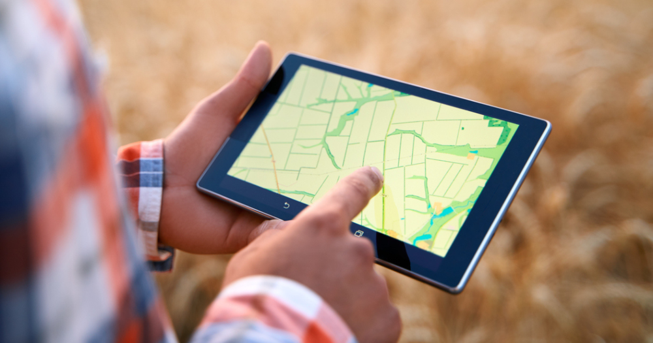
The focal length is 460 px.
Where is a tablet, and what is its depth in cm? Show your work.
Position in the image: (396, 139)
Endpoints: (234, 131), (516, 191)
Apparent size = sqrt((516 - 234)^2 + (191 - 131)^2) = 288 px
True size ≈ 23.0 cm
Depth = focal length * true size / apparent size = 460 * 23.0 / 288 = 36.7 cm
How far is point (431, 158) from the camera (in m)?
0.353
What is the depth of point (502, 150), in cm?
33.9
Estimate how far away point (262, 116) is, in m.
0.430
